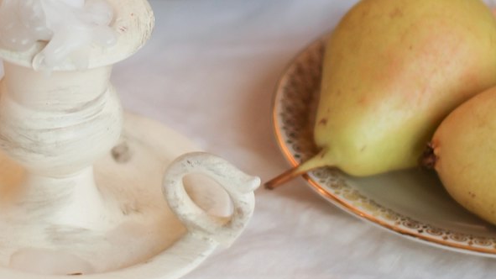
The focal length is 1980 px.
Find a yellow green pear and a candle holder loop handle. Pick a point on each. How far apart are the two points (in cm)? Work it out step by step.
Yellow green pear: at (399, 76), depth ≈ 63.2 cm
Candle holder loop handle: at (195, 212), depth ≈ 58.7 cm
Difference in the image plane ≈ 7.6 cm
Depth difference = 63.2 − 58.7 = 4.5 cm
Straight-line distance = √(difference in the image plane² + depth difference²) = √(7.6² + 4.5²) = 8.8 cm
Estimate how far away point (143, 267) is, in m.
0.583
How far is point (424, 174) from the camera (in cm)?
63.9
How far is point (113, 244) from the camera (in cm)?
60.0
